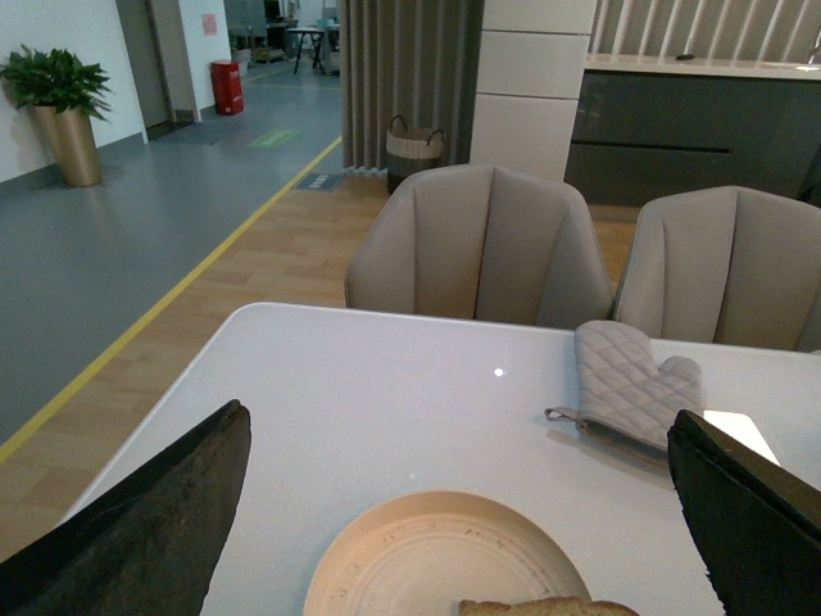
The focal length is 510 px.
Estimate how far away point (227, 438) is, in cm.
8.9
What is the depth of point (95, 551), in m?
0.062
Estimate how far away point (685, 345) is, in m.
0.776
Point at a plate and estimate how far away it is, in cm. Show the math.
Pixel: (423, 553)
Endpoints: (326, 553), (563, 553)
Size in the image = 563 - 326 = 237 px
True size ≈ 19.5 cm
Depth = focal length * true size / size in the image = 510 * 19.5 / 237 = 42.0 cm
